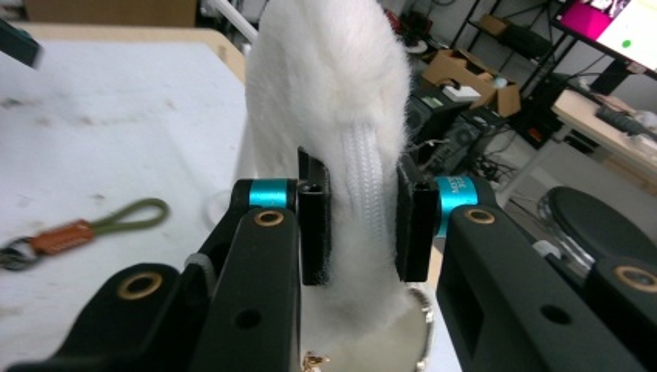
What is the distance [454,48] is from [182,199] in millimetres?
2978

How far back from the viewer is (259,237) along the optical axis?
6.9cm

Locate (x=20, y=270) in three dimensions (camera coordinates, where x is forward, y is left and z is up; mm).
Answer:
(253, 232, -64)

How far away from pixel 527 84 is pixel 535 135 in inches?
15.63

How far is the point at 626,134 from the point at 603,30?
1.598 feet

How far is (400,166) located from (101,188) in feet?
1.084

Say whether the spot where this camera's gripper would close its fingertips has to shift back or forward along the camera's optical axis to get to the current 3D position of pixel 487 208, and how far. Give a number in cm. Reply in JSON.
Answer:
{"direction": "back", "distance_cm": 3.4}

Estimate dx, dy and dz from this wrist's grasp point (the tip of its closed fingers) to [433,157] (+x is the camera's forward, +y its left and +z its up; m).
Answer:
(1.599, -0.525, 0.150)

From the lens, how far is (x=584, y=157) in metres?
1.495

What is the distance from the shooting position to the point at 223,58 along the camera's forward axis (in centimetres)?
59.0

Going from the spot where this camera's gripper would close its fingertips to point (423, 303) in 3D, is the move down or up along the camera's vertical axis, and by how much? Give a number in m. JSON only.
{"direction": "down", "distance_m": 0.069}

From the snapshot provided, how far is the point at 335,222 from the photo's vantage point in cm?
10.0

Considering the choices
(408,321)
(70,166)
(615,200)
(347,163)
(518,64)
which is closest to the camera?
(347,163)

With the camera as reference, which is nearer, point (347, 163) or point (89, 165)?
point (347, 163)

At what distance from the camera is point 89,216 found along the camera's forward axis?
0.301 meters

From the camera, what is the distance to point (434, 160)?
67.62 inches

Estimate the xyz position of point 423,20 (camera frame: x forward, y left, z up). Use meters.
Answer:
(3.067, -0.876, 1.507)

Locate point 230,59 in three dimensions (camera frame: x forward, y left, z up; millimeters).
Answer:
(594, 173, 223)

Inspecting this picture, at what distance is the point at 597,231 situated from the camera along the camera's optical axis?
0.820 m

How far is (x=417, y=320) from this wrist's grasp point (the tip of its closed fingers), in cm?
13.6

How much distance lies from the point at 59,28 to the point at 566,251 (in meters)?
1.097

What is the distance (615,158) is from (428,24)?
2.171 m

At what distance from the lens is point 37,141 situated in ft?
1.115

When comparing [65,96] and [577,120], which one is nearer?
[65,96]

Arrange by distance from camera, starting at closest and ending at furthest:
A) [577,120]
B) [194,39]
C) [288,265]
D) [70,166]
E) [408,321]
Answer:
[288,265] → [408,321] → [70,166] → [194,39] → [577,120]

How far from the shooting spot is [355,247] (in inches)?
3.97
